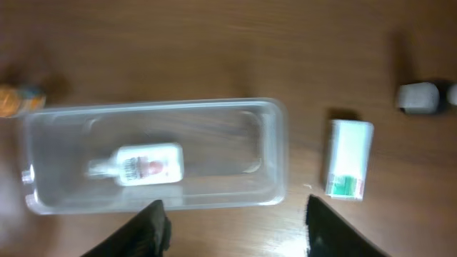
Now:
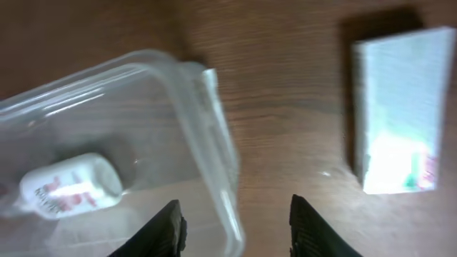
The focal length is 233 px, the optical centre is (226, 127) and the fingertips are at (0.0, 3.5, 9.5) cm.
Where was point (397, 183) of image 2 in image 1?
[346, 193]
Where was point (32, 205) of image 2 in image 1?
[117, 170]
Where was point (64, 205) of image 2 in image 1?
[144, 173]
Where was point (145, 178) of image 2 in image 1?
[199, 168]
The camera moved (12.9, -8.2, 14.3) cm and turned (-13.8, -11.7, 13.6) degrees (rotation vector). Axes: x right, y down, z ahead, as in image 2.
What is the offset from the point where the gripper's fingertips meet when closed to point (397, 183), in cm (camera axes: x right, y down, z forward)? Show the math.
Same point in image 1: (346, 193)
Lens distortion: small
Without the rotation = (346, 193) rotated by (13.8, 11.7, -13.6) degrees = (417, 101)
Disparity in y = 101 − 183 = -82 px
Pixels from centre = 101 − 127 = -26 px
Depth = (focal length × move down − pixels from centre × move ahead) / disparity = (233 × (-8.2) − (-26) × 14.3) / (-82) = (-1910.6 − (-371.8)) / (-82) = -1538.8 / (-82) = 18.8 cm
Right of the camera ≈ 14.0 cm
Down from the camera ≈ 4.6 cm
From the fingertips = (right, down, depth) − fingertips = (14.0, 4.6, 18.8) − (0.0, 3.5, 9.5) = (14.0, 1.1, 9.3) cm
Is that point where the fingertips would close? no
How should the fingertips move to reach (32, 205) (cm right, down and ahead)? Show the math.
Same point in image 1: (117, 170)
Lens distortion: small
Without the rotation = (117, 170) rotated by (13.8, 11.7, -13.6) degrees = (178, 130)
Disparity in x = 178 − 32 = 146 px
Pixels from centre = 178 − 226 = -48 px
Depth = (focal length × move right − pixels from centre × move ahead) / disparity = (233 × 12.9 − (-48) × 14.3) / 146 = (3005.7 − (-686.4)) / 146 = 3692.1 / 146 = 25.3 cm
Right of the camera ≈ -21.4 cm
Down from the camera ≈ 8.6 cm
From the fingertips = (right, down, depth) − fingertips = (-21.4, 8.6, 25.3) − (0.0, 3.5, 9.5) = (-21.4, 5.1, 15.8) cm
Is that point where the fingertips would close? no
